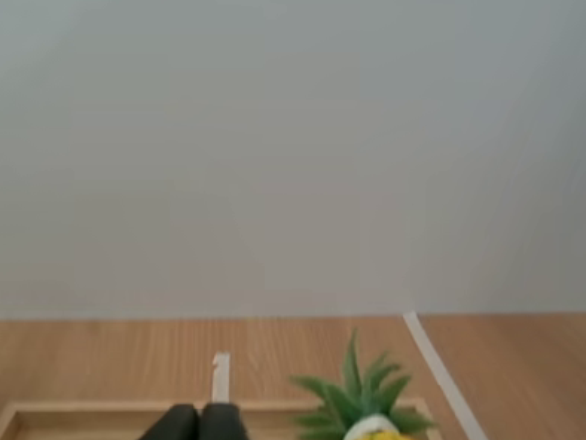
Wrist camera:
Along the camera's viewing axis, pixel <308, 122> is 44.9 centimetres out.
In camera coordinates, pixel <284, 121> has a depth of 44.7 centimetres.
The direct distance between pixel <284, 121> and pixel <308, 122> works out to 1.8 centimetres.
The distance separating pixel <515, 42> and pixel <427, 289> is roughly 20.7 centimetres.
